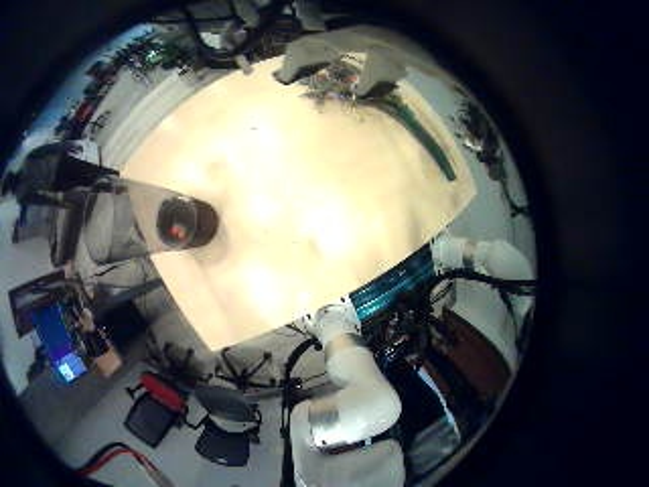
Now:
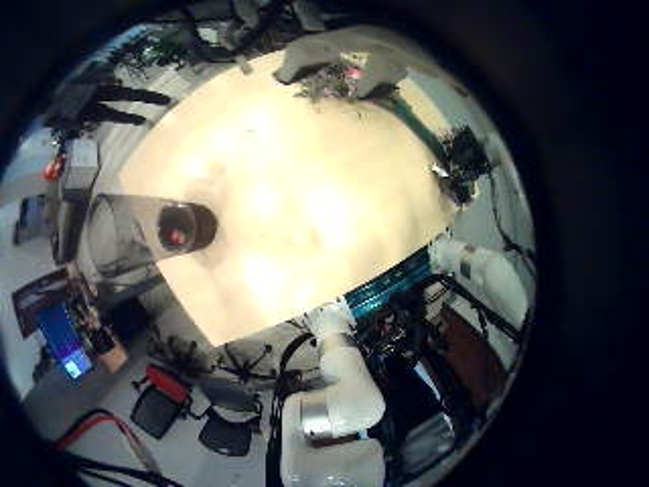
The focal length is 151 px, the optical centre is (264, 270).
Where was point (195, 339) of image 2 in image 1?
[192, 346]
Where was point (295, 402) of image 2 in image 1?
[302, 410]
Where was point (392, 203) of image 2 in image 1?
[393, 202]
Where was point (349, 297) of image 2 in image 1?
[353, 297]
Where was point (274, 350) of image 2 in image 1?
[274, 358]
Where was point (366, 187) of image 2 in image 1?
[366, 186]
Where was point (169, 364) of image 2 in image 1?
[164, 371]
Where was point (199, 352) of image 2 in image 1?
[196, 359]
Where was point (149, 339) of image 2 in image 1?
[144, 345]
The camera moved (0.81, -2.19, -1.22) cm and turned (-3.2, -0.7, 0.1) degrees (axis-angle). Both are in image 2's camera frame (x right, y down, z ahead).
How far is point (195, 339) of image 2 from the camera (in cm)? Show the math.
In image 1: (192, 346)
Lens distortion: too large to triangulate
Depth ≈ 152.6 cm
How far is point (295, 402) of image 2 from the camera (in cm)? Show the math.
In image 1: (302, 410)
Lens distortion: too large to triangulate
Depth ≈ 20.6 cm
